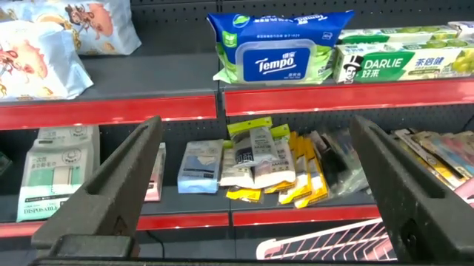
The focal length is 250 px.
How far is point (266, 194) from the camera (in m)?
0.719
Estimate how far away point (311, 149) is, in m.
0.768
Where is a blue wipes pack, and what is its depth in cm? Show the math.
Pixel: (278, 45)
Edge pixels: (280, 18), (282, 83)
Size in the image = √((282 - 280)² + (83 - 18)²) = 65 px
True size ≈ 9.6 cm
Distance from the camera = focal length · true size / size in the image = 250 · 9.6 / 65 = 36.9 cm
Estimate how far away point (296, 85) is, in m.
0.391
